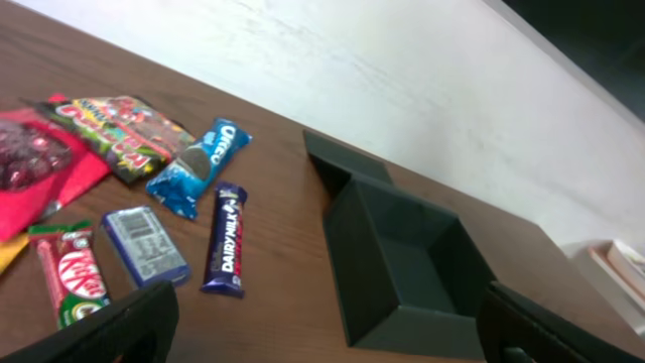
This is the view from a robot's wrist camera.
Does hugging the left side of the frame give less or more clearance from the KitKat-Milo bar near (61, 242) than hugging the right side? less
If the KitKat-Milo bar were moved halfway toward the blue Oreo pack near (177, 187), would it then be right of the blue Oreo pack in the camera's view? no
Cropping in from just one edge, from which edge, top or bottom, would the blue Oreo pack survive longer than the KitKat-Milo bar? bottom
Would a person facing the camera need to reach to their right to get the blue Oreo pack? yes
